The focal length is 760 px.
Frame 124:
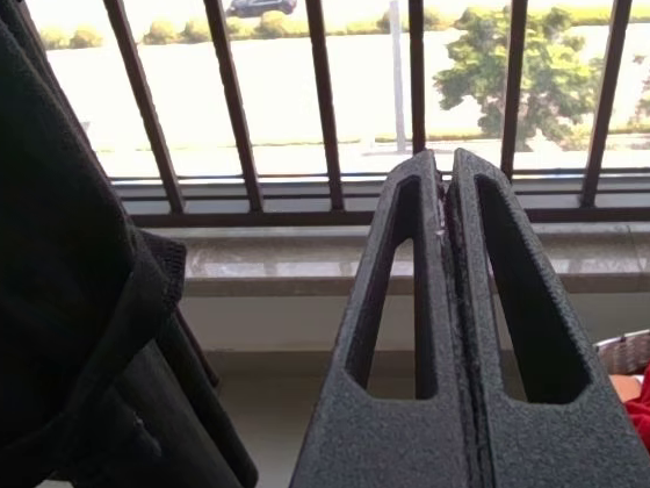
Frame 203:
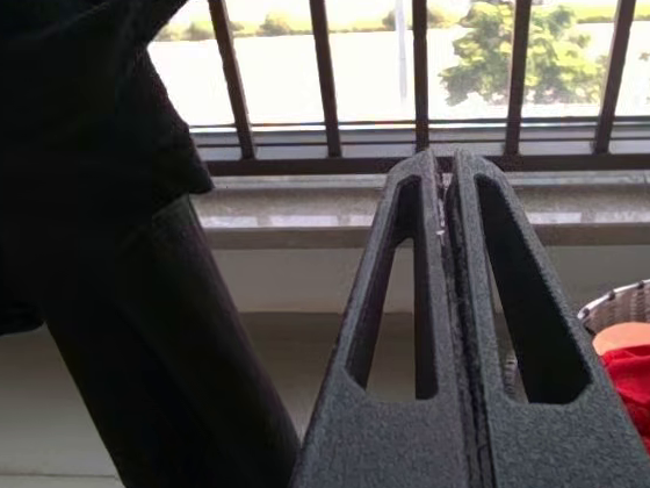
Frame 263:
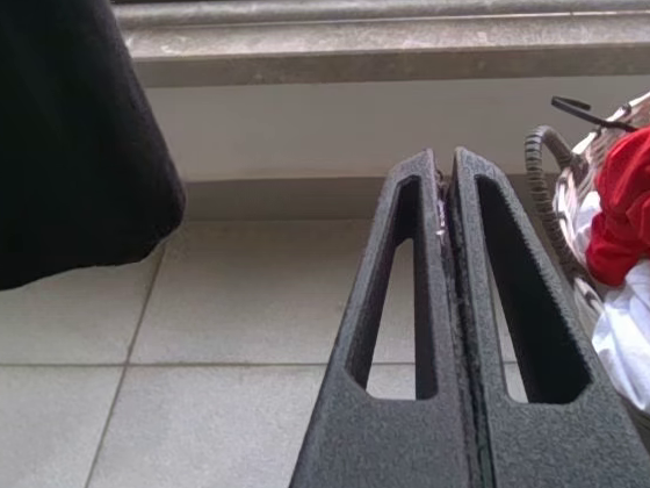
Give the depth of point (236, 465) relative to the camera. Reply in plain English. Point (236, 465) sits about 0.826 meters away.
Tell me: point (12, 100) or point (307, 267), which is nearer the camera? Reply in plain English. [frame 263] Point (12, 100) is closer.
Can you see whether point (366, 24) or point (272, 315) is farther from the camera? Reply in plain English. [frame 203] Point (272, 315) is more distant.
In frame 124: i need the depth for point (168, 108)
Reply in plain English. Around 1.117 meters.
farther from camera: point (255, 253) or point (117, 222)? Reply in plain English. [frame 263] Farther: point (255, 253)
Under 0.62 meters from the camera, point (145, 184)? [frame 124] No.
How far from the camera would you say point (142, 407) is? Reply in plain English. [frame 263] About 0.887 meters from the camera.
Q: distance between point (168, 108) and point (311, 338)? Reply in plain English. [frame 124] Somewhere around 0.438 meters.
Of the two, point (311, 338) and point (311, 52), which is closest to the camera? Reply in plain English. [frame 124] Point (311, 52), by the look of it.
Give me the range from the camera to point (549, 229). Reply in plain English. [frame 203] Around 1.033 meters.
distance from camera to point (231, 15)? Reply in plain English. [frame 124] 0.984 meters, roughly.
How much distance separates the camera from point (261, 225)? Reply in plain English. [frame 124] Its depth is about 1.193 meters.
